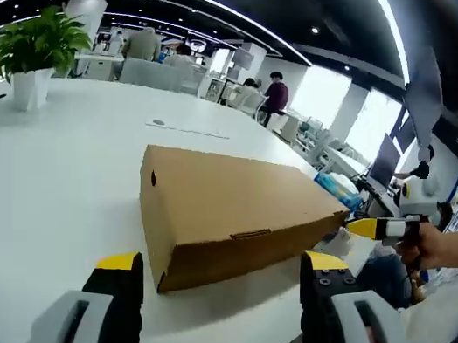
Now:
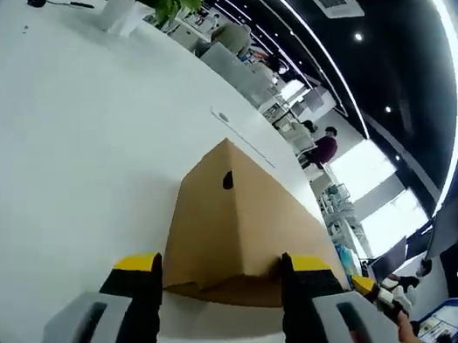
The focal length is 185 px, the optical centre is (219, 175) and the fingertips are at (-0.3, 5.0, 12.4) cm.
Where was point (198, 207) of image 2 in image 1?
[154, 208]
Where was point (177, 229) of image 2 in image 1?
[148, 232]
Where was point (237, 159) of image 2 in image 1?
[160, 156]
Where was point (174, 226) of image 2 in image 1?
[146, 230]
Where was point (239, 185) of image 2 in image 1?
[163, 178]
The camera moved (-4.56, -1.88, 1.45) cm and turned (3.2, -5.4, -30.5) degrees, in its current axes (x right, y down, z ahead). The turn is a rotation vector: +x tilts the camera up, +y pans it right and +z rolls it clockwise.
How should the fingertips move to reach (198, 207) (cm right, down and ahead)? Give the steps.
Match in image 1: (154, 208)
Lens distortion: too large to triangulate
Depth: about 16.7 cm
Right of the camera = (x - centre x) * depth / focal length = (198 - 219) * 16.7 / 185 = -1.9 cm
Down from the camera = (y - centre y) * depth / focal length = (207 - 175) * 16.7 / 185 = 2.9 cm
From the fingertips = (right, down, depth) - fingertips = (-1.9, 2.9, 16.7) - (-0.3, 5.0, 12.4) = (-1.6, -2.1, 4.3) cm
If I closed now, would that point be between the fingertips? no
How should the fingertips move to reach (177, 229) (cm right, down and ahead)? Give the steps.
Match in image 1: (148, 232)
Lens distortion: too large to triangulate
Depth: about 17.6 cm
Right of the camera: about -4.1 cm
Down from the camera: about 5.4 cm
From the fingertips = (right, down, depth) - fingertips = (-4.1, 5.4, 17.6) - (-0.3, 5.0, 12.4) = (-3.8, 0.4, 5.2) cm
If I closed now, would that point be between the fingertips? no
